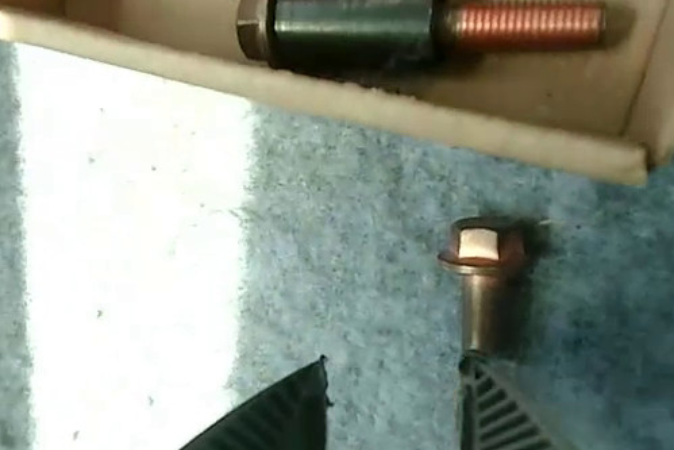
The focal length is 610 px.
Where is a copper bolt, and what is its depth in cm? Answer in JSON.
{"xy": [490, 25], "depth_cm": 12.1}
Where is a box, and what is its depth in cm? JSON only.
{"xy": [605, 115], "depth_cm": 12.6}
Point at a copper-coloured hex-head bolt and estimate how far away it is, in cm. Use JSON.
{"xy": [485, 253], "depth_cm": 12.7}
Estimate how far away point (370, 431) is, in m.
0.16
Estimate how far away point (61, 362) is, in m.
0.19
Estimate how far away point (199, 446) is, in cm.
10.0
